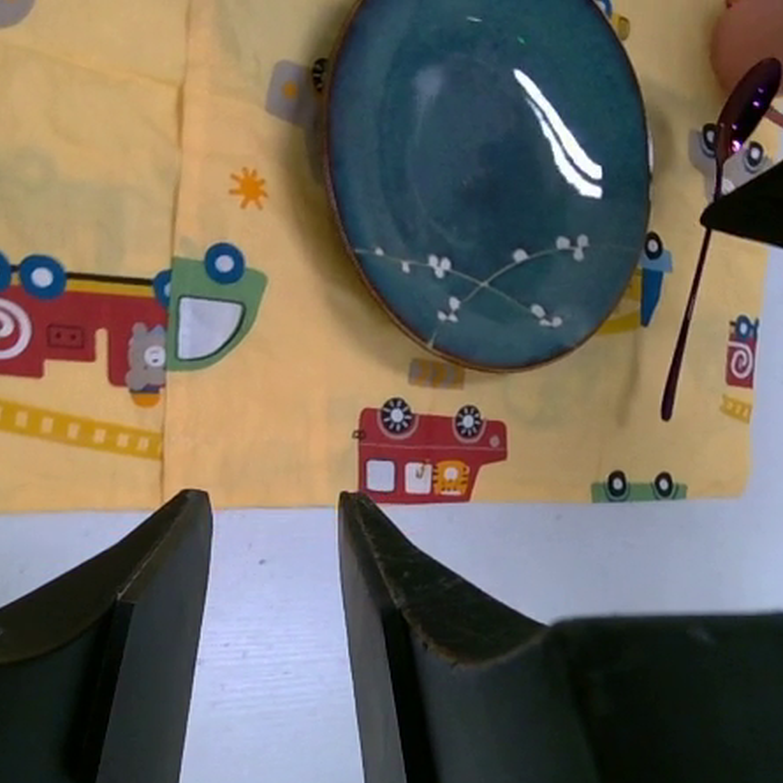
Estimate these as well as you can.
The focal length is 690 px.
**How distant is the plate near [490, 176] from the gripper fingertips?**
11.3 inches, roughly.

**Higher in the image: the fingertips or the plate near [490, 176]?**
The plate near [490, 176] is higher in the image.

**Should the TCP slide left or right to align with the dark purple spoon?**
Right, no doubt.

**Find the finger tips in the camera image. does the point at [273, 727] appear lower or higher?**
The point at [273, 727] is lower in the camera image.

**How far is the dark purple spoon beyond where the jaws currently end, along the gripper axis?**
The dark purple spoon: 12.5 inches.

